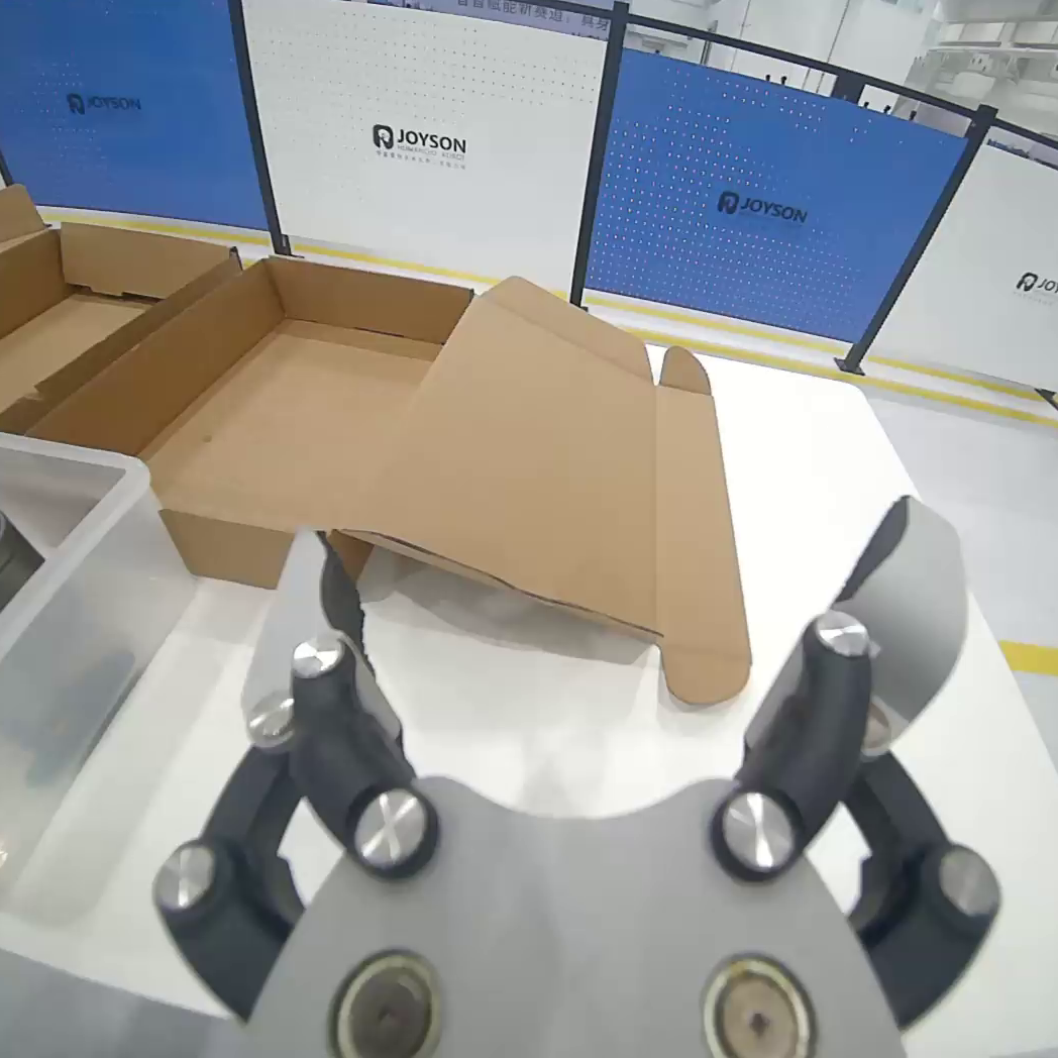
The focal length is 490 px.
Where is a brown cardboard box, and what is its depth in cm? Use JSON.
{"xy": [525, 456], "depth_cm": 35.2}
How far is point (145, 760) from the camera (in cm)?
22.3
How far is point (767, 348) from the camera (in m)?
2.455
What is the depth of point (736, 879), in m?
0.054
